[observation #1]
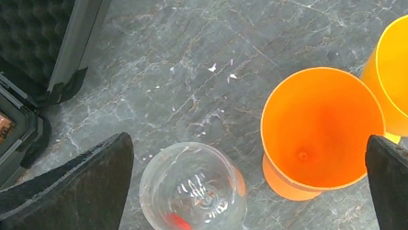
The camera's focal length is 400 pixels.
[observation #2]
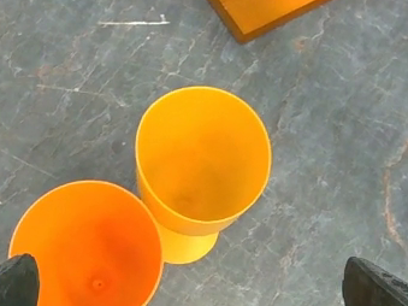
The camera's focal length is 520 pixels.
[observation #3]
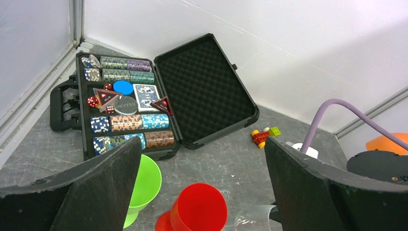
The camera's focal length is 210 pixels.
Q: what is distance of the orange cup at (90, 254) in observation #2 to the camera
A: The orange cup at (90, 254) in observation #2 sits 0.359 meters from the camera.
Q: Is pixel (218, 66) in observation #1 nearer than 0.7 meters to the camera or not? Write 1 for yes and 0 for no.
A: 1
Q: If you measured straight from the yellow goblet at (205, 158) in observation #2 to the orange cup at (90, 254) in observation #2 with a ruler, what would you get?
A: As the crow flies, the yellow goblet at (205, 158) in observation #2 to the orange cup at (90, 254) in observation #2 is 0.106 meters.
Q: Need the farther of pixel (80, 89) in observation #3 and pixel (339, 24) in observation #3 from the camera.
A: Comparing pixel (80, 89) in observation #3 with pixel (339, 24) in observation #3, the object at greater depth is pixel (339, 24) in observation #3.
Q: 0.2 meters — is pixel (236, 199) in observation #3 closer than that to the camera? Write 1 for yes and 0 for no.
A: 0
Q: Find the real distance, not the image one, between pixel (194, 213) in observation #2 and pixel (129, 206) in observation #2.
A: The actual distance between pixel (194, 213) in observation #2 and pixel (129, 206) in observation #2 is close to 0.108 meters.
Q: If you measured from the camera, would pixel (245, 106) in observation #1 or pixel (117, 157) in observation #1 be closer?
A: Of the two, pixel (245, 106) in observation #1 and pixel (117, 157) in observation #1, the one nearest the camera is pixel (117, 157) in observation #1.
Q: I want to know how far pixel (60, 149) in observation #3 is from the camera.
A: The scene depth at pixel (60, 149) in observation #3 is 0.439 meters.
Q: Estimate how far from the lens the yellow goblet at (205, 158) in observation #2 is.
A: The distance from the camera to the yellow goblet at (205, 158) in observation #2 comes out to 0.378 meters.
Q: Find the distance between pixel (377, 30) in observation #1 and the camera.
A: Seen from the camera, pixel (377, 30) in observation #1 lies at a depth of 0.442 meters.
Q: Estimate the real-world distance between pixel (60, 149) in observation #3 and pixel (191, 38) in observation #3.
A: Between pixel (60, 149) in observation #3 and pixel (191, 38) in observation #3, the distance is 0.497 meters.
